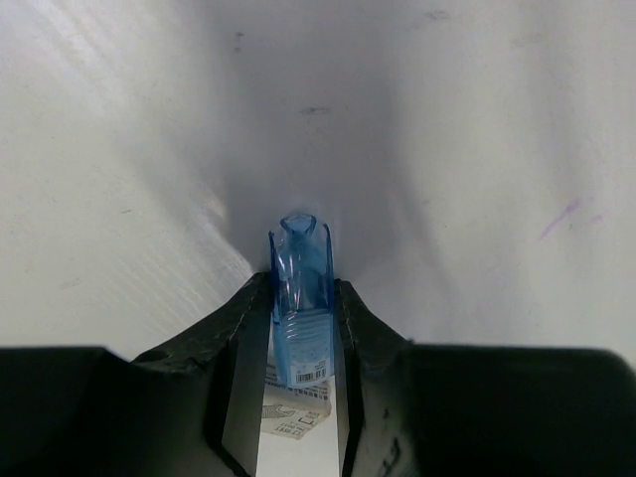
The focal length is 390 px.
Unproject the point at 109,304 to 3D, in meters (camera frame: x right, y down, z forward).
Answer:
(-0.081, 0.024, 0.151)

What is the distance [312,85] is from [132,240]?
8.1 cm

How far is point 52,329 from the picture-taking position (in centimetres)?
15.7

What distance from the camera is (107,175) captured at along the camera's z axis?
12.0cm

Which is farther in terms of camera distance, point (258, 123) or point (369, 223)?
point (369, 223)

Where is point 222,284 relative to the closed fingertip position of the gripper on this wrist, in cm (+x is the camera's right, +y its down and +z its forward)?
(-3.1, 0.0, 0.0)

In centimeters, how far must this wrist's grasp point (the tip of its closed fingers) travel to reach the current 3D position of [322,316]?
1.4

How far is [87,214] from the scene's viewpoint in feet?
0.419

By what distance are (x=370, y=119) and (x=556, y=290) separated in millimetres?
115

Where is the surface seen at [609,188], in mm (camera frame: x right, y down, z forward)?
(103, -19, 137)

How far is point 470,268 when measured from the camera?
15.4cm

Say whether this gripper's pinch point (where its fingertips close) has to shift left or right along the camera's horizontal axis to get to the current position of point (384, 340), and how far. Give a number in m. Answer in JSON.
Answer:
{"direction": "right", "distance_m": 0.020}

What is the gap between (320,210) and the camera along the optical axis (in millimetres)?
134

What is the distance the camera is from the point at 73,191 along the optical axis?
12.3 centimetres

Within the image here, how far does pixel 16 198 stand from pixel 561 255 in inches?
7.73

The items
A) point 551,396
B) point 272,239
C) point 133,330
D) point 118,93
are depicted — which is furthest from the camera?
point 133,330

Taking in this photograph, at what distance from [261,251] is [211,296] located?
0.098ft

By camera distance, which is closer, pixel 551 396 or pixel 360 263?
pixel 551 396

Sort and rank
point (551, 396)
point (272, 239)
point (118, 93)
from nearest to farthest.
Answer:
1. point (551, 396)
2. point (118, 93)
3. point (272, 239)

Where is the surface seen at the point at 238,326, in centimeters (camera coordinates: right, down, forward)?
(-1.9, 2.0, 9.3)

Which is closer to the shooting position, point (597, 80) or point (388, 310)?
point (597, 80)

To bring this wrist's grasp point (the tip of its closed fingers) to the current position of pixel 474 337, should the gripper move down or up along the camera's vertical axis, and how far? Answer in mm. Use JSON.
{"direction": "down", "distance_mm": 27}

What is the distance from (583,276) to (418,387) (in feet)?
0.539

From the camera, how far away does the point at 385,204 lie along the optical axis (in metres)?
0.134

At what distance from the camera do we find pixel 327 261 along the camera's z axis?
140mm

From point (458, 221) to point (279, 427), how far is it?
12.8 centimetres

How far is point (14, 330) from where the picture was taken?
0.156 metres
